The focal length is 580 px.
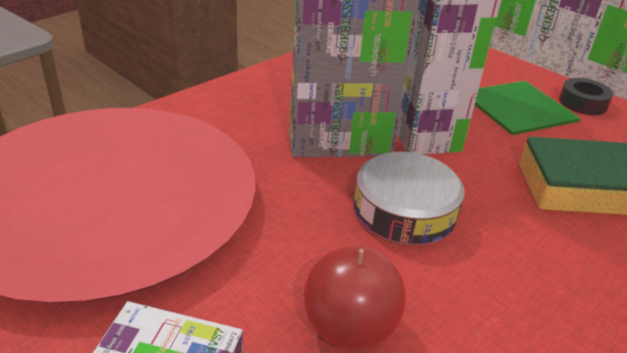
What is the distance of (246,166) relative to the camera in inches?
19.12

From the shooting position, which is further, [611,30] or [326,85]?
[611,30]

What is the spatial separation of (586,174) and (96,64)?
2033 mm

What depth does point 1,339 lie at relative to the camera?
0.36 metres

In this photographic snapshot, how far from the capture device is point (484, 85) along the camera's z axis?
0.68m

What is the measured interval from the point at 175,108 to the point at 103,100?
1.50m

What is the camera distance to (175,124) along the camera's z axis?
1.762 feet

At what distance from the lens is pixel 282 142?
553 millimetres

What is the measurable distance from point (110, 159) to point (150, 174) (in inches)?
1.70

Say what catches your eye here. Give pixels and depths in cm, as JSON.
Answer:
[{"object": "plate", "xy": [113, 202], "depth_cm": 46.2}, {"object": "tile", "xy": [522, 108], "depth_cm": 62.8}, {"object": "can", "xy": [408, 197], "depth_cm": 43.8}]

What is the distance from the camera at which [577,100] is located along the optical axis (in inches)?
24.81

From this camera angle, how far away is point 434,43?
0.48m

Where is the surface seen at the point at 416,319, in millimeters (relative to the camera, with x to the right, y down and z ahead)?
(69, 96, 389)

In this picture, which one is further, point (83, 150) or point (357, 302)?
point (83, 150)

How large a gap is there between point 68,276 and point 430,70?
0.33m

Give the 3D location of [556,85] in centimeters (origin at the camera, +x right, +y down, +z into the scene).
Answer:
(28.9, -10.8, 68.8)

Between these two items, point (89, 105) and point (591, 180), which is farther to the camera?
point (89, 105)

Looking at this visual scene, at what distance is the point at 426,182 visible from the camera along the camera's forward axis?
0.46m
